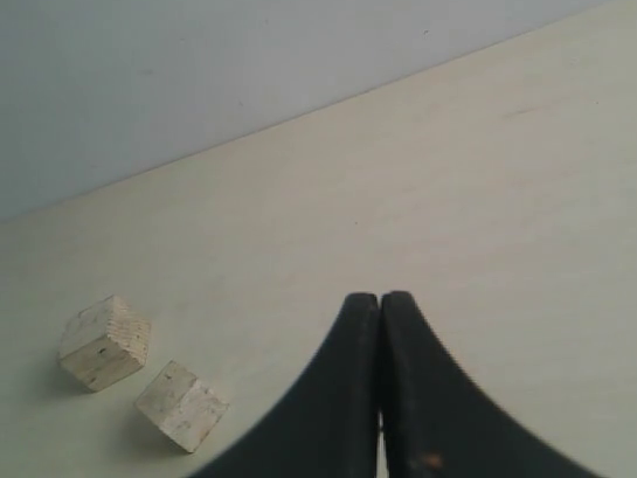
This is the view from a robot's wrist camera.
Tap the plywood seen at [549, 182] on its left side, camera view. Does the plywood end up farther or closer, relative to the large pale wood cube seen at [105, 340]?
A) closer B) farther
B
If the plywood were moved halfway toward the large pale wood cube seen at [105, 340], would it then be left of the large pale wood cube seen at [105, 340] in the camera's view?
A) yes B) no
B
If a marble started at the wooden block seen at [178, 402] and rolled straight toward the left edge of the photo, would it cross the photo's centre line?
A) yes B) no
B
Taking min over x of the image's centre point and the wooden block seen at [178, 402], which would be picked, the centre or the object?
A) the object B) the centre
A
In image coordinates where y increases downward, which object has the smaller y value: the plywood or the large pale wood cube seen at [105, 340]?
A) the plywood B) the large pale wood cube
A
